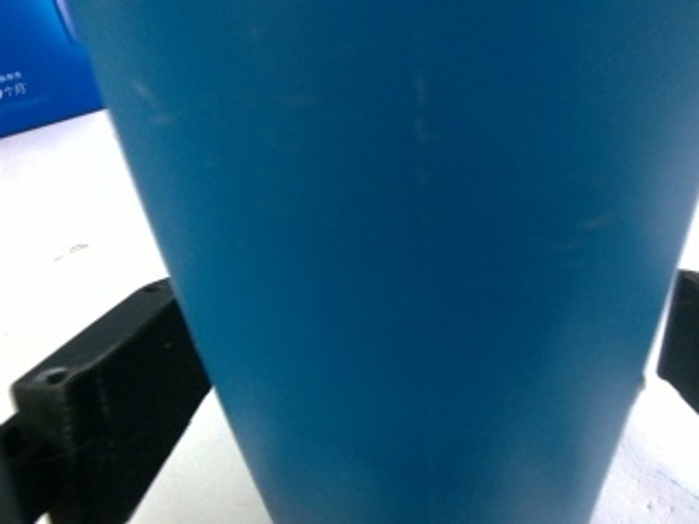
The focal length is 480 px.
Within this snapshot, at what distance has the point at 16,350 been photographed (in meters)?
0.193

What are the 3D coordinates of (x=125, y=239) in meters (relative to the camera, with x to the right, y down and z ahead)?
(-0.111, -0.012, 0.248)

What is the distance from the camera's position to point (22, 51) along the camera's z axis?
0.360 meters

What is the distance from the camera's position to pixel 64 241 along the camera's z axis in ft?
0.830

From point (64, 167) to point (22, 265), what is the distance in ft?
0.364

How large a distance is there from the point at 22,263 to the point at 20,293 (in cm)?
2.5

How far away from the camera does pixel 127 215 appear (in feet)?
0.878

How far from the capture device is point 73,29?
370 mm

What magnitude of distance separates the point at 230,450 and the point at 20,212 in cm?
21.7

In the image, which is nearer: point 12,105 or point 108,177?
point 108,177

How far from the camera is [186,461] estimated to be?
14.5 centimetres

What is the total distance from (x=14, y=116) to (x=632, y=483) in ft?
1.456

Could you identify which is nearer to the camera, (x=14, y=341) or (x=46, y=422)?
(x=46, y=422)

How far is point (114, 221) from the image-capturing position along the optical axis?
0.864 ft

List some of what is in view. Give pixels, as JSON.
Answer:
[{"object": "bottle", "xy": [422, 252]}]

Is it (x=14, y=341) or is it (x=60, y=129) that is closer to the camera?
(x=14, y=341)

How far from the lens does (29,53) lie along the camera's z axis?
1.188 feet

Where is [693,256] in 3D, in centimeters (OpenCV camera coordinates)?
(14.5, -0.2, 18.7)
